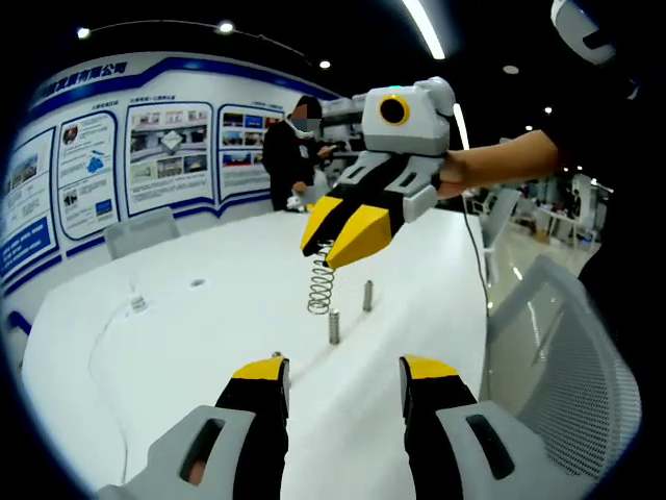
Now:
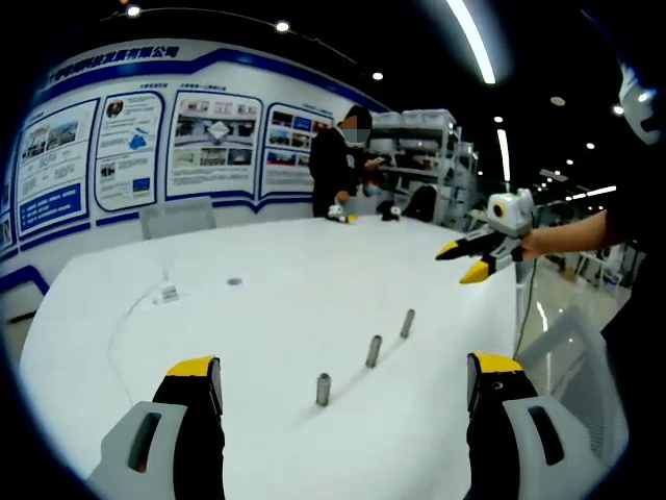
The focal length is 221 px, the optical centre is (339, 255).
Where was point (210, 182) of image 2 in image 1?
[170, 193]
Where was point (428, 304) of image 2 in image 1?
[389, 275]
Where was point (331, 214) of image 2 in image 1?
[290, 205]
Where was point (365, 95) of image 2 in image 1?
[315, 85]
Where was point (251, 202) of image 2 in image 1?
[212, 207]
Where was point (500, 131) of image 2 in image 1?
[454, 105]
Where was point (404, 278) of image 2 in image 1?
hidden
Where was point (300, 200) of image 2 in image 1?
[260, 198]
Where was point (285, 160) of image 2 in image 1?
[241, 161]
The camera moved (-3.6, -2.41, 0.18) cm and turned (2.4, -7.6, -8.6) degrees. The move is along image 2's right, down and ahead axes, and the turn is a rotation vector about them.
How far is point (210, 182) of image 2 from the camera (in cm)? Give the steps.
Match in image 1: (170, 193)
Lens distortion: too large to triangulate
Estimated depth ~ 180.2 cm
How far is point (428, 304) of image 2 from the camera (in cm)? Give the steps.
Match in image 1: (389, 275)
Lens distortion: too large to triangulate
Estimated depth ~ 49.6 cm
